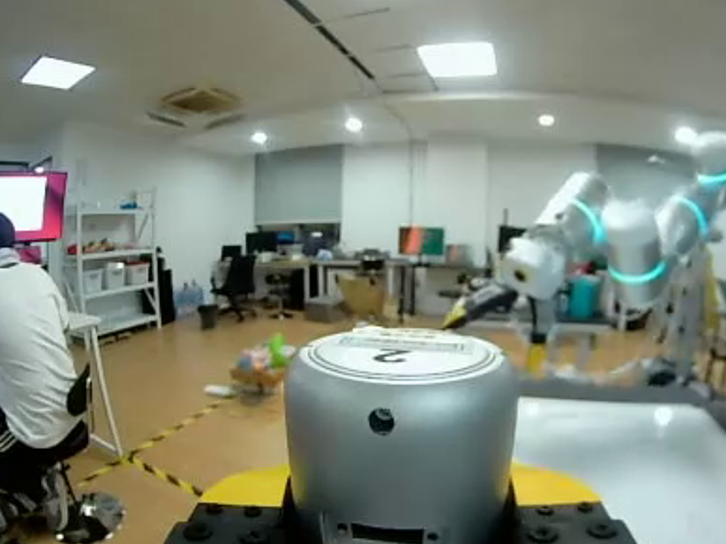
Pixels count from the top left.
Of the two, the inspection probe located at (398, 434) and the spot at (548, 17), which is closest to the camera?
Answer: the inspection probe located at (398, 434)
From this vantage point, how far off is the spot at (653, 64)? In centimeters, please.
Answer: 230.5 cm
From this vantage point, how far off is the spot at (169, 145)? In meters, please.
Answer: 4.827 m
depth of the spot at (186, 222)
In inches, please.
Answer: 205.2 in
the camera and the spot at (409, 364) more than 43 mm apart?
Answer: yes
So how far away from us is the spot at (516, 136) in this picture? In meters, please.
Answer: 4.648 m
